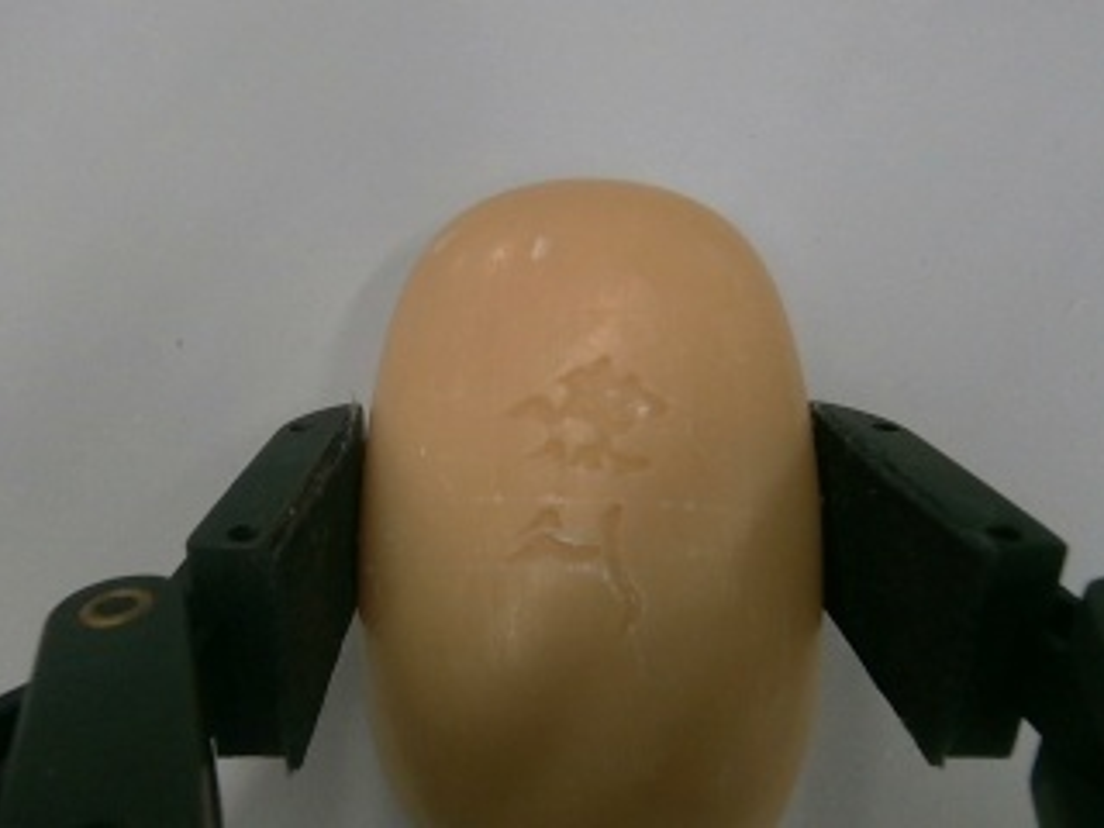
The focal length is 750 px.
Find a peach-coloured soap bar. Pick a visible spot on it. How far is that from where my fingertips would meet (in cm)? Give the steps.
Where the fingertips would meet: pixel (567, 464), depth: about 11.4 cm
Peach-coloured soap bar: pixel (591, 522), depth: about 7.6 cm
Forward = object depth - fingertip depth = 7.6 - 11.4 = -3.8 cm
Right of the fingertips: about -0.1 cm
Down from the fingertips: about 0.3 cm
Total distance = sqrt(forward^2 + right^2 + down^2) = sqrt((-3.8)^2 + (-0.1)^2 + 0.3^2) = 3.8 cm
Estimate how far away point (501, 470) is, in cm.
7.8
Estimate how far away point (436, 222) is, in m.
0.12
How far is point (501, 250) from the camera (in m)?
0.09
